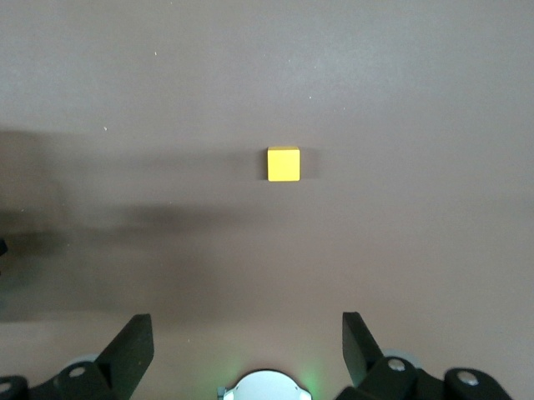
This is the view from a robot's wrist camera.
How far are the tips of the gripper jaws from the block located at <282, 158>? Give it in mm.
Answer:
Estimated at 368 millimetres.
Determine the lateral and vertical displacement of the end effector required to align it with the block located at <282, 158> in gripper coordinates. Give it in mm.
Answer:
It's 35 millimetres right and 86 millimetres up in the gripper's frame.
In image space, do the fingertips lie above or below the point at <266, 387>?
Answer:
In the picture, the fingertips are above the point at <266, 387>.
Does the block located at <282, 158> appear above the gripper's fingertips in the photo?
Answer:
Yes.
